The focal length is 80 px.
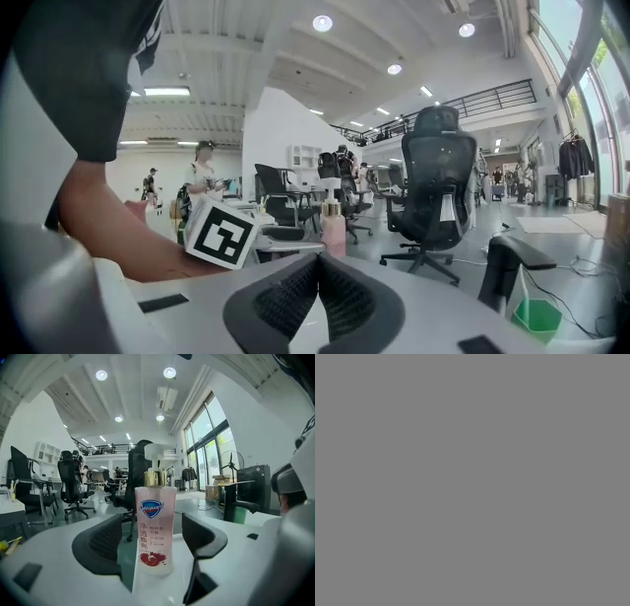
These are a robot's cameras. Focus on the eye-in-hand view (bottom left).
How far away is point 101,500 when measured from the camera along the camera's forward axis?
2573mm

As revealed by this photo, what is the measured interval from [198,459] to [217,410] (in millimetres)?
2724

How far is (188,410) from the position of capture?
3797 mm

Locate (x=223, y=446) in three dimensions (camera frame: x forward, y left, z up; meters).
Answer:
(2.688, -2.693, 1.316)

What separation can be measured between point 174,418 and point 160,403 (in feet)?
5.52

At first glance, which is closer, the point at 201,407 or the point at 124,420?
the point at 201,407

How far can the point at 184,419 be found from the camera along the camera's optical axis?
14.765ft

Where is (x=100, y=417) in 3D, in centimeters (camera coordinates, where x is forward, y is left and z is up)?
(409.1, 401.4, 439.7)

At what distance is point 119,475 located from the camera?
16.822 ft

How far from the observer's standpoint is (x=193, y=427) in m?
4.49

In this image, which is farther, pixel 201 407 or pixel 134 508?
pixel 201 407

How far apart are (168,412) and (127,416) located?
283.2 cm

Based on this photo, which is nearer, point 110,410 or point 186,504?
point 186,504

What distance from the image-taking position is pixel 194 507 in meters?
2.00

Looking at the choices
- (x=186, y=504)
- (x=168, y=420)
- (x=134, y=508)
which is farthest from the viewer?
(x=168, y=420)

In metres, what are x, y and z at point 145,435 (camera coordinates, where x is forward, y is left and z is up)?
(6.117, 0.952, 3.623)

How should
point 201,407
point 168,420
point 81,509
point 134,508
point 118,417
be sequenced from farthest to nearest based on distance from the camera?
point 168,420 → point 118,417 → point 201,407 → point 81,509 → point 134,508

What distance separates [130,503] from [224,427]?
3.99 metres

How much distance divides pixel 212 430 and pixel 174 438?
12.955ft

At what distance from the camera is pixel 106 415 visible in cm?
411.1

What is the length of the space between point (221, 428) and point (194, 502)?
309.9cm

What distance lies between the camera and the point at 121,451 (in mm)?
5989

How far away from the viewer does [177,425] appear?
5122mm
